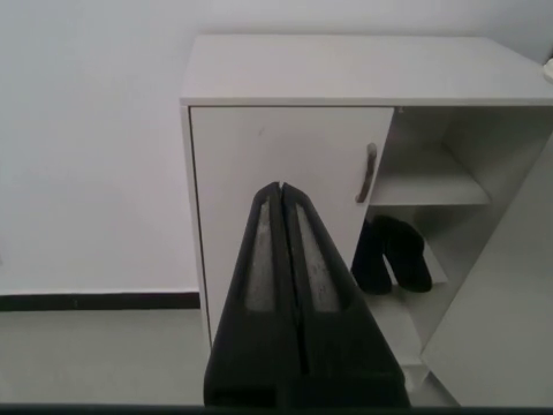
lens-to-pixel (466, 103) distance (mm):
441
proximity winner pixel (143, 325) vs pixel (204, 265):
pixel (204, 265)
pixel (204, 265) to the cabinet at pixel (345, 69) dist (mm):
329
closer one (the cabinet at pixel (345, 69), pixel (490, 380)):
cabinet at pixel (345, 69)
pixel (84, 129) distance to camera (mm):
682
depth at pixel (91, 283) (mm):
941
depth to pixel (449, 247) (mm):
742
